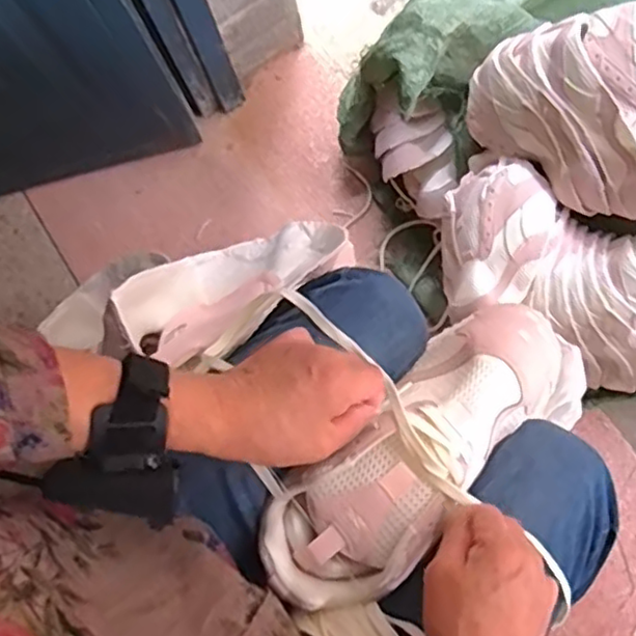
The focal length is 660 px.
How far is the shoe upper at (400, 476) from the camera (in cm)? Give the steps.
Endpoints: (268, 580), (577, 348)
Real span ≈ 26.7 cm
Apparent span = √((577 − 268)² + (580 − 348)²) = 386 px
Distance from the camera = focal length × real span / apparent span = 660 × 26.7 / 386 = 45.7 cm
